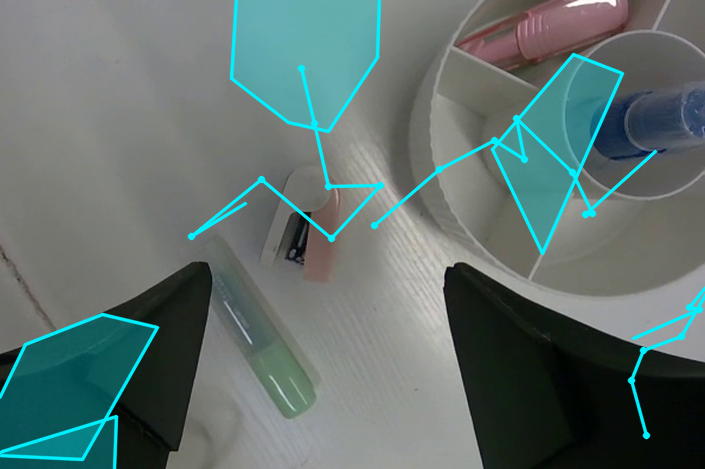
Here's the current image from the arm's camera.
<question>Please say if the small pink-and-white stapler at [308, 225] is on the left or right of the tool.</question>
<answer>left</answer>
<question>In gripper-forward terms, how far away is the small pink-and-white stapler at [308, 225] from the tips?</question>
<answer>8.9 cm</answer>
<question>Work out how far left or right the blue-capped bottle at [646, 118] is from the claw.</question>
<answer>9.9 cm to the right</answer>
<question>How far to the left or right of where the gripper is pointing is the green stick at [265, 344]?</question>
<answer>4.0 cm to the left</answer>
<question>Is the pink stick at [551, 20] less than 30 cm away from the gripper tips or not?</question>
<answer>yes</answer>
